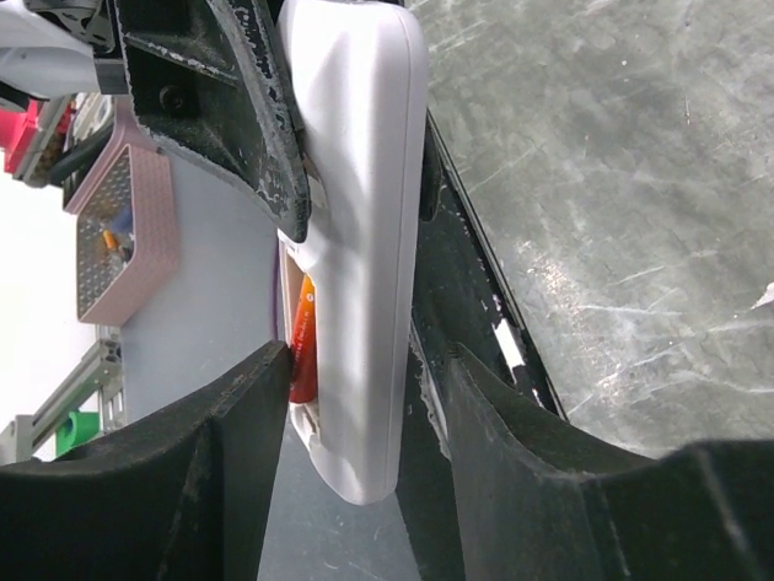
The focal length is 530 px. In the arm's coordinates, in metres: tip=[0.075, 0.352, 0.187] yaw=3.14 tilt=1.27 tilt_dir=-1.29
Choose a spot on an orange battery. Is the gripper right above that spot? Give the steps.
Orange battery: pixel (304, 329)
Going straight down, the gripper lands at: (363, 350)
Gap right in the picture ≈ -0.003 m
Gap up in the picture ≈ 0.003 m
Picture right, in the arm's axes = (cos(yaw), sin(yaw)) = (cos(3.14), sin(3.14)) = (-1.000, 0.002)
Picture up, in the arm's axes = (-sin(yaw), cos(yaw)) = (-0.002, -1.000)
Move = gap right · picture right + gap up · picture up = -0.003 · (-1.000, 0.002) + 0.003 · (-0.002, -1.000) = (0.003, -0.003) m
Goal = tip + move = (0.075, 0.352) + (0.003, -0.003) = (0.078, 0.349) m
Length of the move = √(0.003² + (-0.003)²) = 0.004 m
Lined up (within 0.02 m)? 0.004 < 0.02, so yes
